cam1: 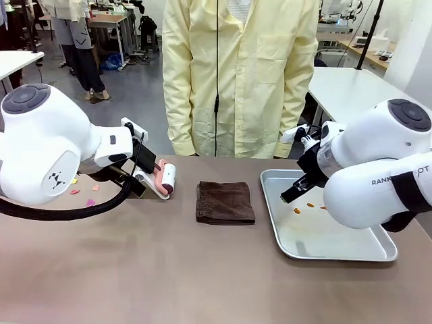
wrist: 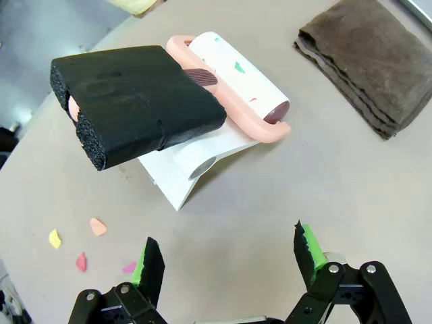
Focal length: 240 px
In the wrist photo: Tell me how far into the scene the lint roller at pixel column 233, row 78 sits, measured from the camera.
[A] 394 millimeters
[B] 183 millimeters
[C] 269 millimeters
[B]
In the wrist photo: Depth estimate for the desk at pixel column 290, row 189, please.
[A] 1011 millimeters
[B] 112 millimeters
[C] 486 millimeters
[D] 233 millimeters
[D]
